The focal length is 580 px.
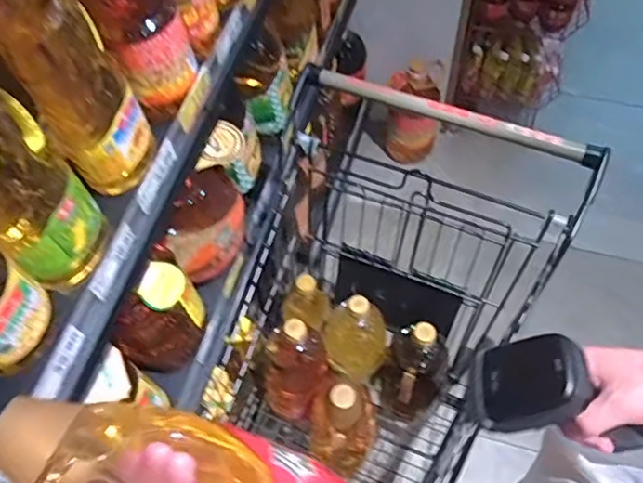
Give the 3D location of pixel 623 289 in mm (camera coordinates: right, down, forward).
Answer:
(798, 127, 1525)

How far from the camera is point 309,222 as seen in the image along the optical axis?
0.973 m

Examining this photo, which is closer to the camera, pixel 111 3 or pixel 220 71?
pixel 111 3

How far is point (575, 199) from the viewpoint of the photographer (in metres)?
1.641

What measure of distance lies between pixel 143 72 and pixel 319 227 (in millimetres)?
382

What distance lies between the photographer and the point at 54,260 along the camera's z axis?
0.630 m

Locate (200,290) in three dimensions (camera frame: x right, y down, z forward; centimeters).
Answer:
(-21.7, 8.7, 103.1)

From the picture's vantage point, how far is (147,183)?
71.9 cm

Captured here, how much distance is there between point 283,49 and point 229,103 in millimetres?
242

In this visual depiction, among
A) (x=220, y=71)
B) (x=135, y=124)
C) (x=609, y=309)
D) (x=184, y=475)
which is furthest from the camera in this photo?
(x=609, y=309)

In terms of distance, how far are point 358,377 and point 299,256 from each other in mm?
231

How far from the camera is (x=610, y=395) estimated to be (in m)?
0.435

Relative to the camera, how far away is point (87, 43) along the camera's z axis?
1.973 ft

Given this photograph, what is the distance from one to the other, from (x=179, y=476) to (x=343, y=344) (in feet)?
2.182

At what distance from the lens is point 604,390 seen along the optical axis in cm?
43.7

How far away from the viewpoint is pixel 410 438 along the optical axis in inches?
41.43

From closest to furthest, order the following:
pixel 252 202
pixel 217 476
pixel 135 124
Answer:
pixel 217 476, pixel 135 124, pixel 252 202

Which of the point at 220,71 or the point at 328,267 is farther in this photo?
the point at 328,267

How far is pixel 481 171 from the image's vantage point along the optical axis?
1690mm

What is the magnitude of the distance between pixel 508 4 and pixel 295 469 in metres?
1.361

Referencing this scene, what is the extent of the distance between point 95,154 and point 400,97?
0.424 m

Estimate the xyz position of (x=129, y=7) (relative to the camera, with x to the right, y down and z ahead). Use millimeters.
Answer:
(-216, -263, 648)

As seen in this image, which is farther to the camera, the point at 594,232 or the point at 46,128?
the point at 594,232
